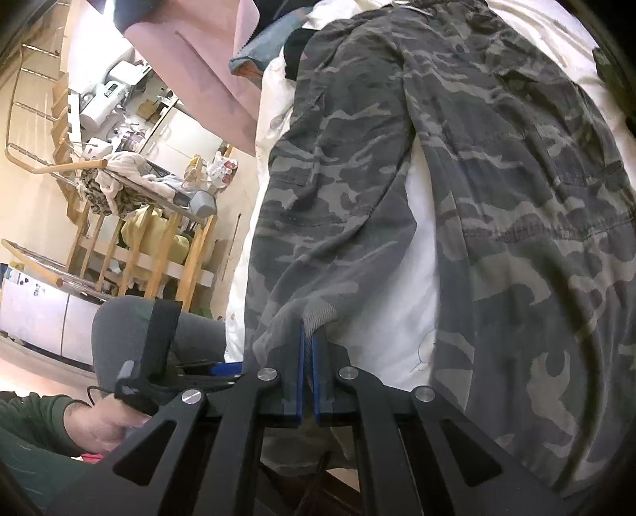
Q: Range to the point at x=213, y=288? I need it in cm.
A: 145.3 cm
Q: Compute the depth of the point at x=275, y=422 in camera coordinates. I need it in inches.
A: 2.6 in
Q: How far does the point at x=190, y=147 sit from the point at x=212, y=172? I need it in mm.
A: 630 mm
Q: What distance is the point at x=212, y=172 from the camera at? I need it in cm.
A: 190.1 cm
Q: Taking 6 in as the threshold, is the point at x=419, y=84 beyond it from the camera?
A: Yes
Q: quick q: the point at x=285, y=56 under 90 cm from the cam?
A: Yes
